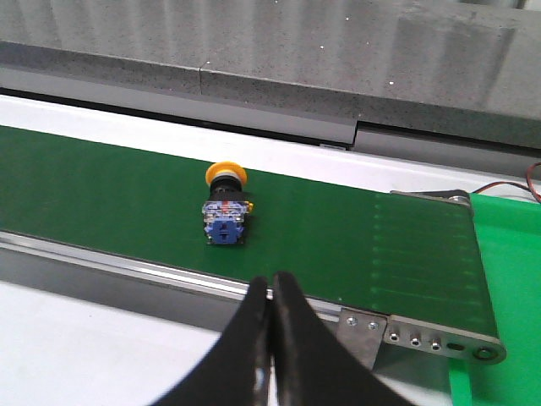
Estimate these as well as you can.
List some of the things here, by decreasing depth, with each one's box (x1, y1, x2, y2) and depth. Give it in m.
- green metal tray: [451, 195, 541, 406]; 0.485 m
- green metal tray: [0, 127, 498, 340]; 0.351 m

